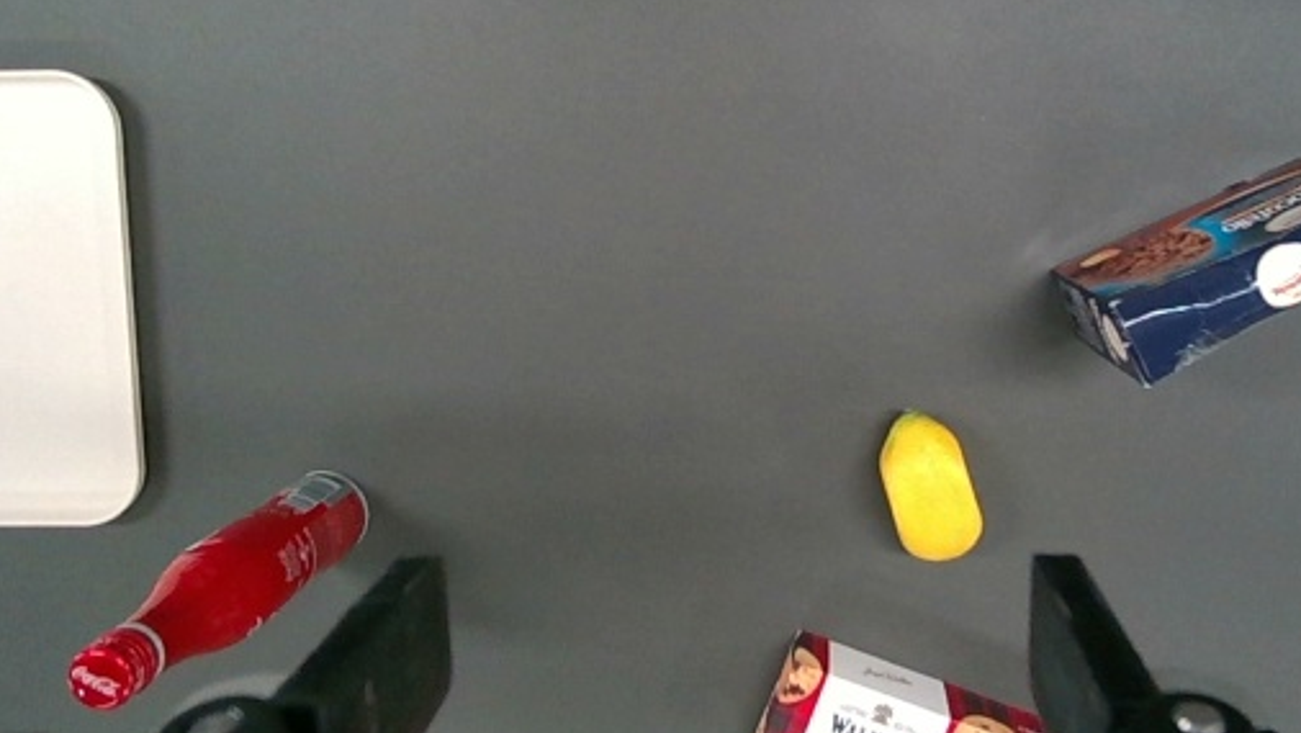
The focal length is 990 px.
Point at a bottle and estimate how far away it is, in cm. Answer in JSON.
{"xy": [227, 585], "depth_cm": 46.2}
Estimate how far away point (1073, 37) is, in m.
0.55
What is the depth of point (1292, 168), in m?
0.54
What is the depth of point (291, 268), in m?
0.57
